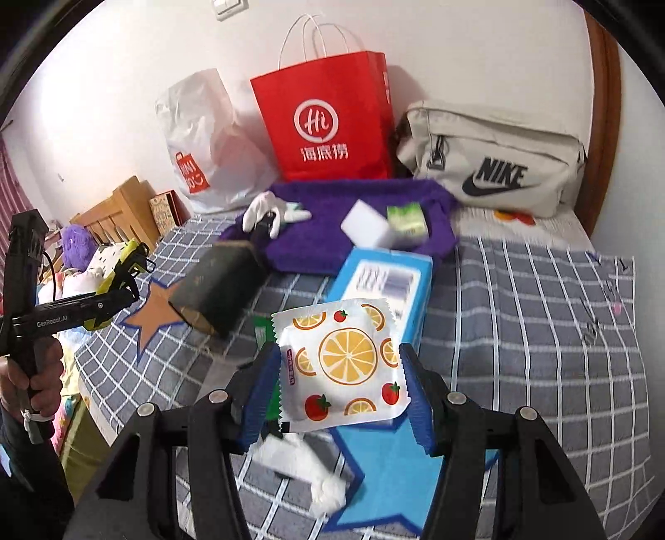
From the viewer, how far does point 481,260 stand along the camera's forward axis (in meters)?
0.302

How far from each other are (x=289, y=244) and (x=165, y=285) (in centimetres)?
25.1

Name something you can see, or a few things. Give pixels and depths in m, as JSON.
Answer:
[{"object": "beige Nike bag", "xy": [498, 158], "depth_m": 0.314}, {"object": "orange-print wipes packet", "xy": [341, 361], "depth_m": 0.112}]

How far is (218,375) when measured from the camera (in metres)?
0.261

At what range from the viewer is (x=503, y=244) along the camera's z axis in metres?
0.320

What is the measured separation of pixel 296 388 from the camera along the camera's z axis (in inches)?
4.24

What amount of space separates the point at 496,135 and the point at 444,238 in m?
0.218

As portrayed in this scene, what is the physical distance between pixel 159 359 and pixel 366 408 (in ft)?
1.070

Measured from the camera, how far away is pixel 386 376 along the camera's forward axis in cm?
10.9

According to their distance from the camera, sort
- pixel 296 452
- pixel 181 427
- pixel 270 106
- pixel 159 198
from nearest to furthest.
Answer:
pixel 181 427, pixel 296 452, pixel 270 106, pixel 159 198

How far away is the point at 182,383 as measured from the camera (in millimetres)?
257

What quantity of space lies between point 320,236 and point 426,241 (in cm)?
16.5

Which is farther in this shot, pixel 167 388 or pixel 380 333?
pixel 167 388

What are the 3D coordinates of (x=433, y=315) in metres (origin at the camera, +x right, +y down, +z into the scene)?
(0.106, 0.036, 0.268)

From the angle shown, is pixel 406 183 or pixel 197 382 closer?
pixel 197 382

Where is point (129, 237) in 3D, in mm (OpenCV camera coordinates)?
(-1068, -230, 970)

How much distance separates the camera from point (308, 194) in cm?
47.5

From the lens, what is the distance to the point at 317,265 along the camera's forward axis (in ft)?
1.054
